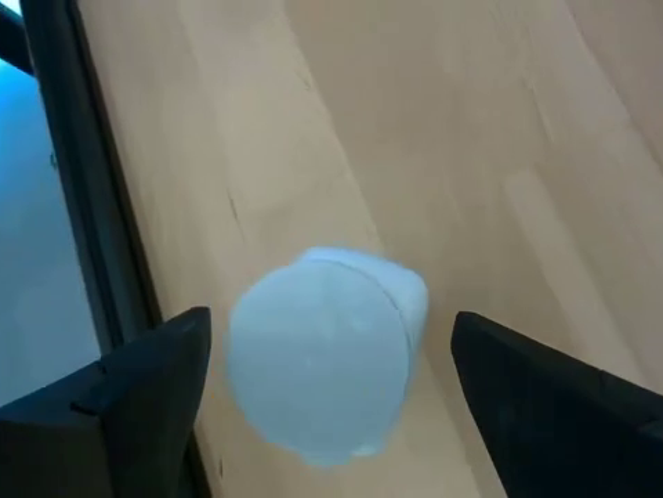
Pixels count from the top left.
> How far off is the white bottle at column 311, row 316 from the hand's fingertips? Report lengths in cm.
Distance is 2.3 centimetres.
